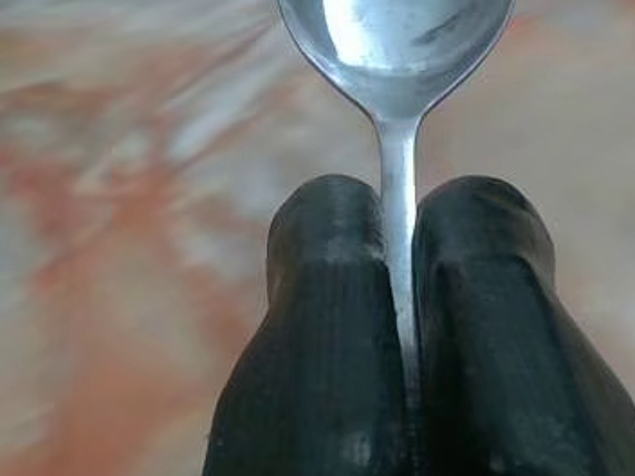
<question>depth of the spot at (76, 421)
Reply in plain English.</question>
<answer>8 inches or so.</answer>
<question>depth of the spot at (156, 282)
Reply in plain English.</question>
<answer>10 inches or so.</answer>
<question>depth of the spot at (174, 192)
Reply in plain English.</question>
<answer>11 inches or so.</answer>
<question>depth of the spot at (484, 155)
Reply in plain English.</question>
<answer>10 inches or so.</answer>
